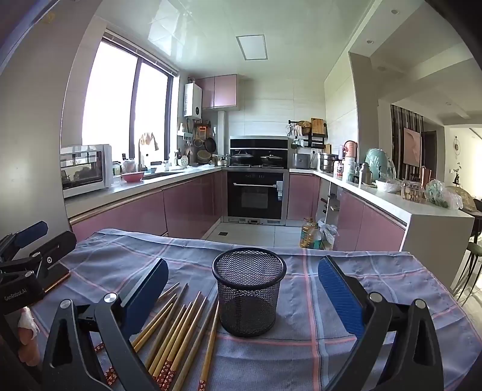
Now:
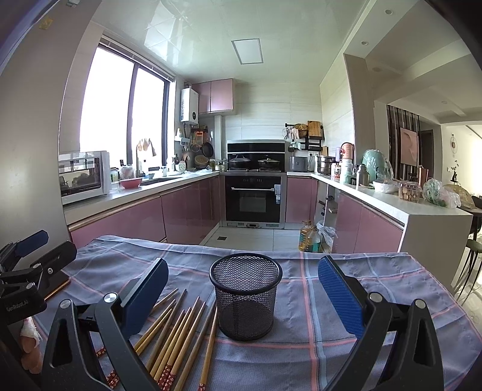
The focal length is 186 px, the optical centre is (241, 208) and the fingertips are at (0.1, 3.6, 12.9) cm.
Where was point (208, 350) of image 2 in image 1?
[209, 346]
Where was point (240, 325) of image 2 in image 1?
[242, 321]
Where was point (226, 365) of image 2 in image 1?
[228, 362]
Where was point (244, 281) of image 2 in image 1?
[247, 277]
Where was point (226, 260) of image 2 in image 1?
[229, 254]
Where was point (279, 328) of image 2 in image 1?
[281, 324]
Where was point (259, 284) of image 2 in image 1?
[261, 280]
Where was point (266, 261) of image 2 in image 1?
[269, 256]
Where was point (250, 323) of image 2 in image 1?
[252, 319]
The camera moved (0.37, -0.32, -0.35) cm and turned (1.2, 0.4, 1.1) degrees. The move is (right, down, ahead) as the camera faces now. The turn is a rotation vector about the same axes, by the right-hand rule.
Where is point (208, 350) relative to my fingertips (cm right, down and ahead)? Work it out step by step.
Same point in image 1: (209, 346)
Lens distortion: too large to triangulate
Depth ≈ 18.2 cm
Right of the camera ≈ -4.2 cm
Down from the camera ≈ 18.2 cm
From the fingertips = (right, down, depth) − fingertips = (-4.2, 18.2, 18.2) − (0.1, 3.6, 12.9) = (-4.3, 14.6, 5.3) cm
Between the fingers? no
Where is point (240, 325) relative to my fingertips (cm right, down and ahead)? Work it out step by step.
Same point in image 1: (242, 321)
Lens distortion: too large to triangulate
Depth ≈ 19.7 cm
Right of the camera ≈ -0.1 cm
Down from the camera ≈ 14.6 cm
From the fingertips = (right, down, depth) − fingertips = (-0.1, 14.6, 19.7) − (0.1, 3.6, 12.9) = (-0.2, 11.0, 6.8) cm
Between the fingers? no
